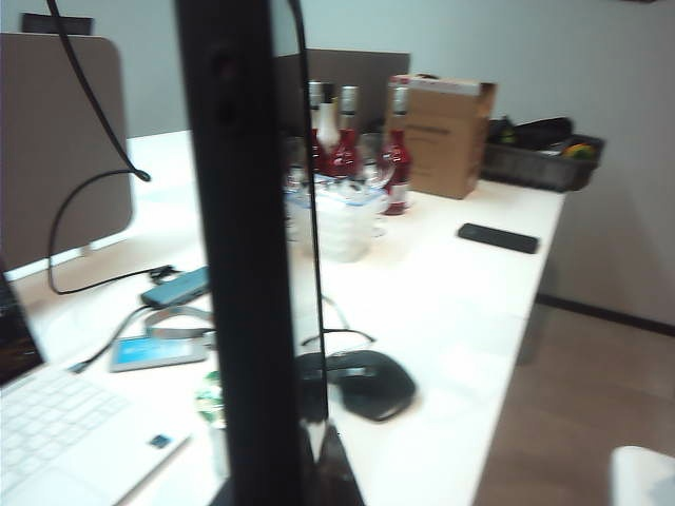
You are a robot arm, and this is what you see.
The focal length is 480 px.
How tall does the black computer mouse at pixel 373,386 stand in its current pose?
4.5 cm.
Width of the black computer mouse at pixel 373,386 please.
7.0 cm.
